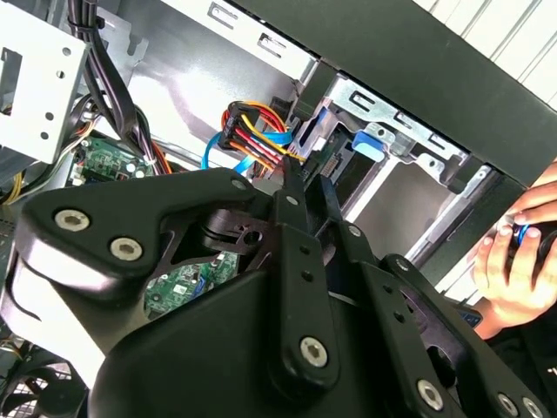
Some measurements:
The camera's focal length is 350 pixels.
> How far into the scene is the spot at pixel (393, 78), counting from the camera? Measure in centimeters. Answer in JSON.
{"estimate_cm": 14.8}
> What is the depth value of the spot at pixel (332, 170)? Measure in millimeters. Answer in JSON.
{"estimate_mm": 190}
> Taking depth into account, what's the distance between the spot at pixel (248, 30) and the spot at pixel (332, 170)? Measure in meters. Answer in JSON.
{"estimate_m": 0.084}
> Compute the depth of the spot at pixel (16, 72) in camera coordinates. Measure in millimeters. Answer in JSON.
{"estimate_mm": 148}
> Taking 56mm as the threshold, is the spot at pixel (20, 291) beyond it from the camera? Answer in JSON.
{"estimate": true}
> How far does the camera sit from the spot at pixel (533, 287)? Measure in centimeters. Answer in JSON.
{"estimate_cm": 38.1}
